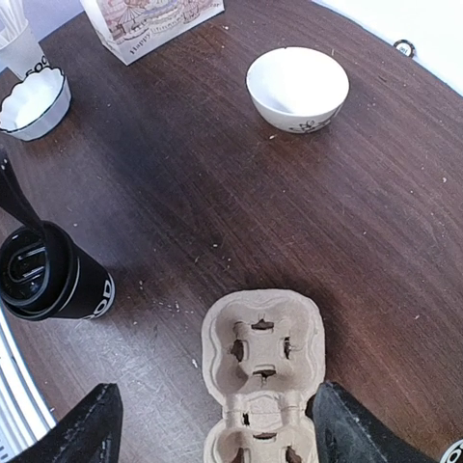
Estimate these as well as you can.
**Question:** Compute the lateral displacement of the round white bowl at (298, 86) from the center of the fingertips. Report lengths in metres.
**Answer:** Right: 0.107 meters.

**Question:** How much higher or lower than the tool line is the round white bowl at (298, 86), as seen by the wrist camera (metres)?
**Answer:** Up: 0.101 meters.

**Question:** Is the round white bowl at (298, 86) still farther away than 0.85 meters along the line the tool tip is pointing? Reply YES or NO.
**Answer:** NO.

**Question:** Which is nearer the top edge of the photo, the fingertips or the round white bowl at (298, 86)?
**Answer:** The round white bowl at (298, 86).

